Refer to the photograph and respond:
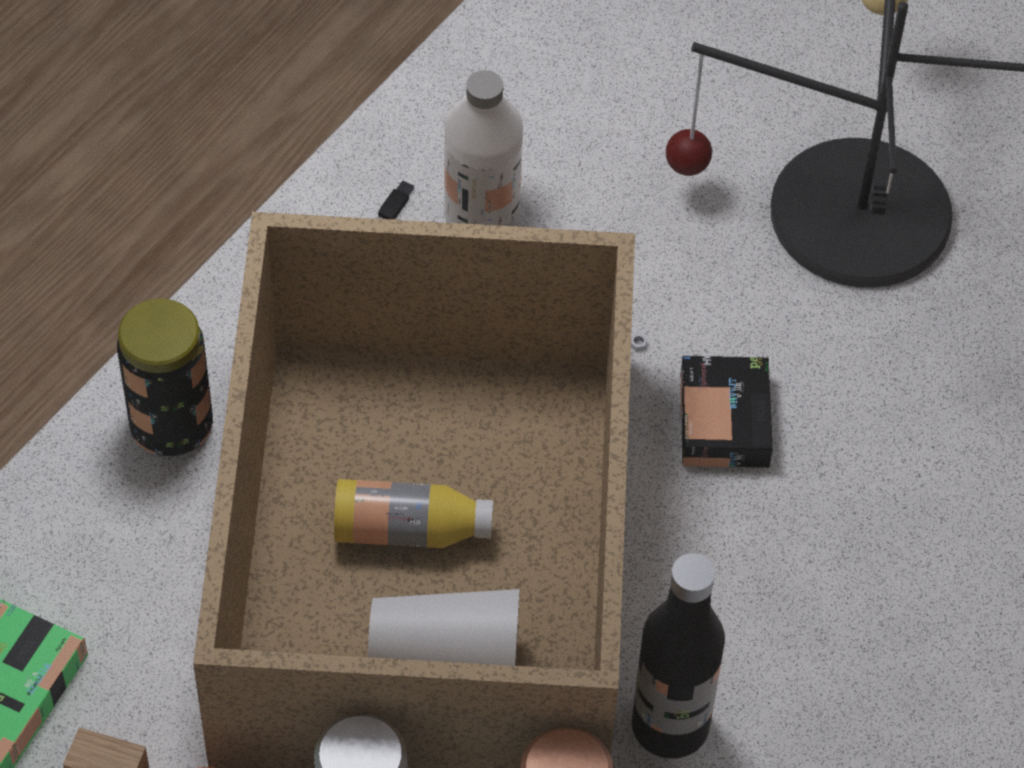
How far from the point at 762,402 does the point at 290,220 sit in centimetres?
41.1

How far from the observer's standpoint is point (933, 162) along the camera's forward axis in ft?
8.198

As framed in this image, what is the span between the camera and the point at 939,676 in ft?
7.273

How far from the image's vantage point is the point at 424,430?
232.8cm

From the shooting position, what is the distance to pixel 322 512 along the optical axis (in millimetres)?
2283

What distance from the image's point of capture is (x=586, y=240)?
87.83 inches

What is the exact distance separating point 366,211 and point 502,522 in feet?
1.090

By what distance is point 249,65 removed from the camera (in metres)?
3.332

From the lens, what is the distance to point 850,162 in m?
2.479

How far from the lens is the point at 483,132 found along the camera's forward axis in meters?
2.331

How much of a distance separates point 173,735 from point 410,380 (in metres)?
0.369

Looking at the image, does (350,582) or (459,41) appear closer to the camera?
(350,582)

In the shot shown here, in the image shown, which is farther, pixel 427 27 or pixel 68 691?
pixel 427 27

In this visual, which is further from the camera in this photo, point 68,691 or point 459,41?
point 459,41

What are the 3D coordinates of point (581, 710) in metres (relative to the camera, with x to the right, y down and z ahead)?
(0.050, 0.233, 2.044)

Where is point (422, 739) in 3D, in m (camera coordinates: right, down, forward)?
(-0.066, 0.260, 2.096)

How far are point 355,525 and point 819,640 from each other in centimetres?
37.3
